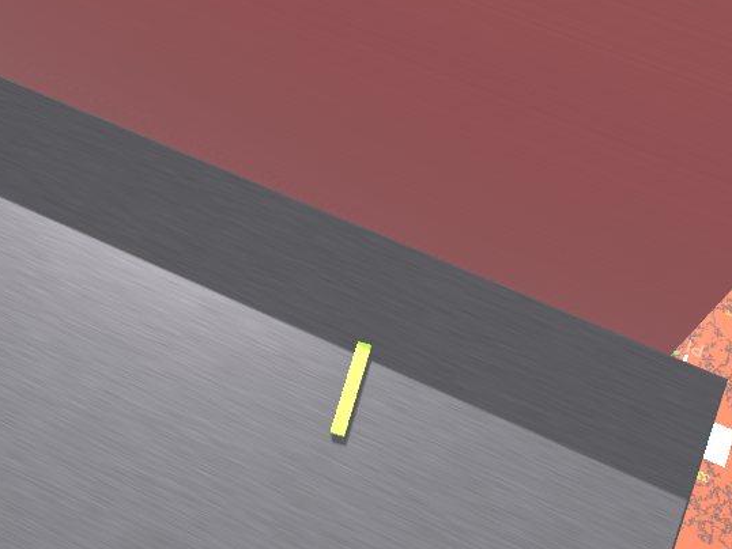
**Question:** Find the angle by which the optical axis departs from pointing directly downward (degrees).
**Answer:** 24

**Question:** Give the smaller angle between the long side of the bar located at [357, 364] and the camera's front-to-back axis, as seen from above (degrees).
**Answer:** 15

